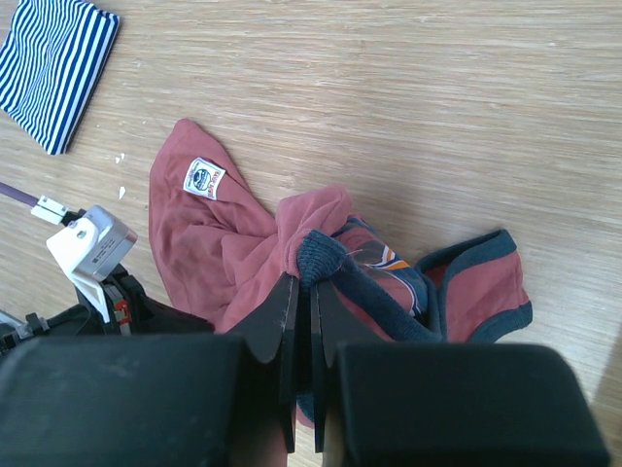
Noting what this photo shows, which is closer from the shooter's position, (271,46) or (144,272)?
(271,46)

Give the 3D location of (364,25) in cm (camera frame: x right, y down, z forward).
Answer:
(4.8, -18.8, 34.3)

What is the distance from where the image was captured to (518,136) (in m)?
0.293

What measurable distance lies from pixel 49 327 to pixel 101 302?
0.155 ft

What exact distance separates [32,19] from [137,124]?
0.234 m

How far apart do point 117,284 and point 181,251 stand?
0.431ft

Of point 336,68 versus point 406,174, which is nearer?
point 406,174

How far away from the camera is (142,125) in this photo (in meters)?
0.453

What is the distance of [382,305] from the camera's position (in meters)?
0.152

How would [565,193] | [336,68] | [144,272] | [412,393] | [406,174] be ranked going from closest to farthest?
[412,393]
[565,193]
[406,174]
[336,68]
[144,272]

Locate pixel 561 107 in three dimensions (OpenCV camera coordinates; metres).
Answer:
(0.186, -0.094, 0.281)

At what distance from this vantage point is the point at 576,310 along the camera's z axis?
0.909ft

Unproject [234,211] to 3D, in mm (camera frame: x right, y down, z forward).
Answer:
(-78, -22, 383)

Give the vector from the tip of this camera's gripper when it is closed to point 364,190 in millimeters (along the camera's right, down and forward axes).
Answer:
(50, -56, 193)

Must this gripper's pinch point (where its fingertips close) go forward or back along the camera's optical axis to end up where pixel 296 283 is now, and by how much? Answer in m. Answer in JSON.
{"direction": "back", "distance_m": 0.023}

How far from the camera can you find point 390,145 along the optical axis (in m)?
0.333

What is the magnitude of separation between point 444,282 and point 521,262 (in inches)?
2.44

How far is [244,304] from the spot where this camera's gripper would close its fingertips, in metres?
0.216

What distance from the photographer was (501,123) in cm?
29.8

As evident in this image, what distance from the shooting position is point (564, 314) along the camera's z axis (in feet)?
0.920

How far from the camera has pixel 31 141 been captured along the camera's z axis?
0.542 meters

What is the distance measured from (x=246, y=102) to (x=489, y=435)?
0.403 meters

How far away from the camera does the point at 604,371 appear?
27.0cm

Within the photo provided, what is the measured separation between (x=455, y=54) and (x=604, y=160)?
5.44 inches

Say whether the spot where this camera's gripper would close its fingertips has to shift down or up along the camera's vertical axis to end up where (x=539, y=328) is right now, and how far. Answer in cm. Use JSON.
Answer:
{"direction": "down", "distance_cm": 5.4}

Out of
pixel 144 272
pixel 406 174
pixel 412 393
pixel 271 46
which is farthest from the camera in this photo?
pixel 144 272

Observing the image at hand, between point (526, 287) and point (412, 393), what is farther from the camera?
point (526, 287)
